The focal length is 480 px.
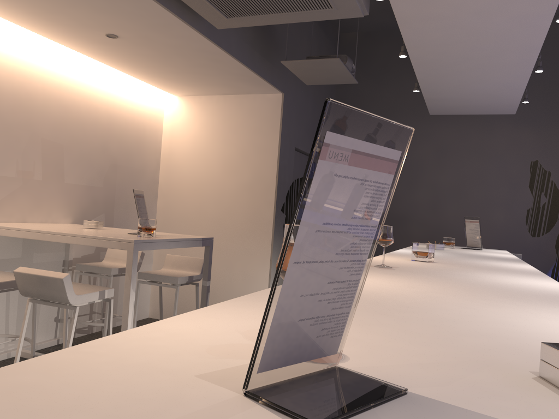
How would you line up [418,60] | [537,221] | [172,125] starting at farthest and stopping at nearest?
[172,125] → [418,60] → [537,221]

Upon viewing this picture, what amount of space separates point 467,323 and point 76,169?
13.7ft

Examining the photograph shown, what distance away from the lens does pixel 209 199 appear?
5.42 m

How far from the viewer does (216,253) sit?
537cm

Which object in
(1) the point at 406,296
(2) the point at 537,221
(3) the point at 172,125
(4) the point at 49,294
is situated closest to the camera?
(1) the point at 406,296

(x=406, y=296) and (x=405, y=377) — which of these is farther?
(x=406, y=296)

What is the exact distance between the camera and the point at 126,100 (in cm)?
507

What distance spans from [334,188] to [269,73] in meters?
4.43

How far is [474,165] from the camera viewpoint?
20.6 ft

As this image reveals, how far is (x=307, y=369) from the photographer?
62 cm

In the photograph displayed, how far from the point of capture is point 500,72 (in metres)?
3.95

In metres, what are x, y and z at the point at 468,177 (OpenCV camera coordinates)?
(2.46, -0.42, 6.31)

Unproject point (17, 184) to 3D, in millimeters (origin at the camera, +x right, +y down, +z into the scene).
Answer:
(-2122, -201, 3924)

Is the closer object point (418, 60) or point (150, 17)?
point (150, 17)

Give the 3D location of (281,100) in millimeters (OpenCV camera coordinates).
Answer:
(26, -1164, 5147)

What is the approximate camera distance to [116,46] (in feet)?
13.1

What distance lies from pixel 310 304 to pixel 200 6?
9.62 feet

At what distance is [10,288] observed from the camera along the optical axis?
10.6 feet

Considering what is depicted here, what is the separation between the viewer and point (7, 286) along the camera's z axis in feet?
10.5

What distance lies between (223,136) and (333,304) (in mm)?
4911

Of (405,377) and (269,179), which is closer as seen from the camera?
(405,377)

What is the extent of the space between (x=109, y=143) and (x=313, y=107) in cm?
252

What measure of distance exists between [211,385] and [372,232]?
274 mm
